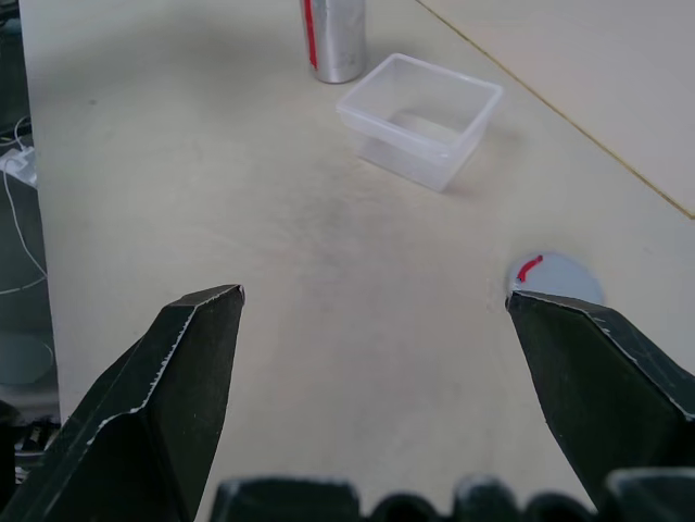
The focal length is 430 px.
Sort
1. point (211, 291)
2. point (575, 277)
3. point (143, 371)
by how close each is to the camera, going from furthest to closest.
point (575, 277)
point (211, 291)
point (143, 371)

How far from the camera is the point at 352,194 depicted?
0.319 m

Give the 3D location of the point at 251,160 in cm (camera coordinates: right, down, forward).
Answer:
(-7.3, -8.0, 34.6)

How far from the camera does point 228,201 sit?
1.066ft

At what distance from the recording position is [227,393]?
9.0 centimetres

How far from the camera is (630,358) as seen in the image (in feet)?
0.212

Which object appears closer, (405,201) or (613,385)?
(613,385)

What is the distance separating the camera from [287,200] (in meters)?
0.320

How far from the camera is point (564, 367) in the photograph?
3.15 inches

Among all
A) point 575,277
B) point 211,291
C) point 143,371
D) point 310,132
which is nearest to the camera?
point 143,371

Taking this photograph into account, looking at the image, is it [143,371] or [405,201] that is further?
[405,201]

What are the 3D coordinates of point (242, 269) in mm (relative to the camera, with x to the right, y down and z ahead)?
(-67, 7, 290)

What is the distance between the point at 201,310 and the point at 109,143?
0.363 m

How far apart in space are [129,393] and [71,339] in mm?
256

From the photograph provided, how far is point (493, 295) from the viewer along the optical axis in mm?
261

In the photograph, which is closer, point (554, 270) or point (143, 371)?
point (143, 371)

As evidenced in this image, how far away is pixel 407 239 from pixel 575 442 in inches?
8.68

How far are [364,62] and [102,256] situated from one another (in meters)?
0.274

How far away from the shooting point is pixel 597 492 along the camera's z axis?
0.070 m

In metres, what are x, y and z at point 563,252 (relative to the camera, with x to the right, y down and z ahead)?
(0.144, -0.004, 0.273)

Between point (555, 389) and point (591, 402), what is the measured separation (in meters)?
0.011

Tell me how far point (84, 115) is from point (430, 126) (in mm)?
319

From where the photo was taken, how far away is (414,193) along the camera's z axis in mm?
312
